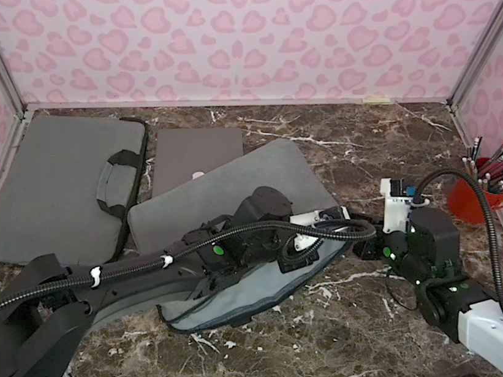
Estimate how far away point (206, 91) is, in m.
1.248
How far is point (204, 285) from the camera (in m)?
0.576
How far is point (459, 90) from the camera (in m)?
1.227
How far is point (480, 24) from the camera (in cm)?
108.9
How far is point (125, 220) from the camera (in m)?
0.986
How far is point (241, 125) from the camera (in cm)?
119.0
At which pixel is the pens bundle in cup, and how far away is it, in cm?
(499, 170), 92.2 cm
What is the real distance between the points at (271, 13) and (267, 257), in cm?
62.5
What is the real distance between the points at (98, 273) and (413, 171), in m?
0.861
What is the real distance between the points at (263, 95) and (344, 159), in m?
0.291
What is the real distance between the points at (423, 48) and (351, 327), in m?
0.700
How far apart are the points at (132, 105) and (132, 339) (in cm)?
61.9
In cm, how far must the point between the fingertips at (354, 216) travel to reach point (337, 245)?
6.7
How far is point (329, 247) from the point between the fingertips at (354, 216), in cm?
7.8
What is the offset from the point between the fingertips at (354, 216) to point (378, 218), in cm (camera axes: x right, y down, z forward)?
1.8, -0.8, -7.8
